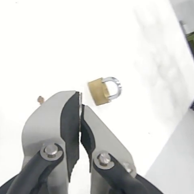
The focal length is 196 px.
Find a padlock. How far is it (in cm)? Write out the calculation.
Pixel: (103, 90)
Endpoints: (101, 77), (110, 102)
Apparent size = √((110 - 101)² + (102 - 77)²) = 27 px
Physical size ≈ 4.4 cm
Distance = focal length · physical size / apparent size = 196 · 4.4 / 27 = 31.9 cm
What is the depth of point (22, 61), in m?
0.28
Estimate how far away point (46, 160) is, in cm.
8.6
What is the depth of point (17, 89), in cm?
26.6
